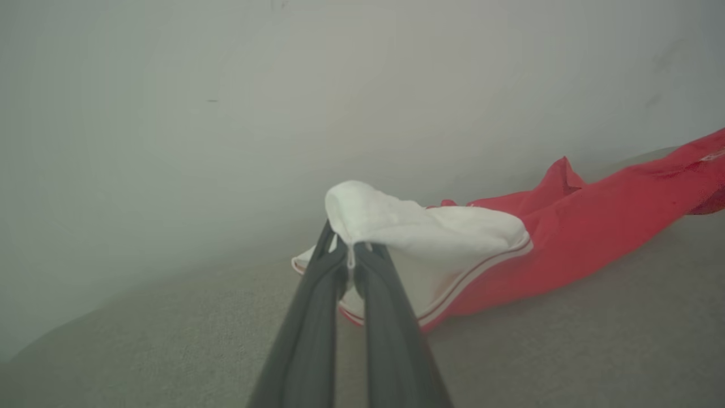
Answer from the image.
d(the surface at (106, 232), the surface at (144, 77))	27.1 centimeters
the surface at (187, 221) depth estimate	44.9 centimeters
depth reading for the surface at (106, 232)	43.3 centimeters
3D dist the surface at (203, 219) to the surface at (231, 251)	8.0 centimeters
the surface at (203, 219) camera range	45.1 centimeters
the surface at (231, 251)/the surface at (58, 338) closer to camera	The surface at (58, 338)
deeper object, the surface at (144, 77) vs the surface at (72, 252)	The surface at (72, 252)
